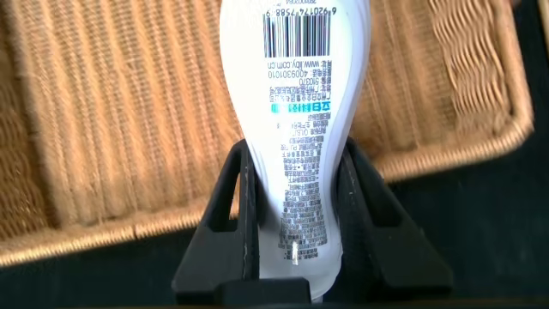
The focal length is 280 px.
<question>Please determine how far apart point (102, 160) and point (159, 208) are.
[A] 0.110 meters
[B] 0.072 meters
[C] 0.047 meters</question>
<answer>[B]</answer>
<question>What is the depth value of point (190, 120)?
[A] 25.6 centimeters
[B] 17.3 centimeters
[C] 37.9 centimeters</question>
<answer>[A]</answer>
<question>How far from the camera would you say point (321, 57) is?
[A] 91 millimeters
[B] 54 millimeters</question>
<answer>[A]</answer>
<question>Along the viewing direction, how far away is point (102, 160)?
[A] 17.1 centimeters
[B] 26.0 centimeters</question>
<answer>[B]</answer>
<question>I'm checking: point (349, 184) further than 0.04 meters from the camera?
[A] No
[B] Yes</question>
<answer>[B]</answer>
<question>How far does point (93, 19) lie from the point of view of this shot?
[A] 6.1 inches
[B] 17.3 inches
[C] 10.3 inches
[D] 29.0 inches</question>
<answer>[C]</answer>
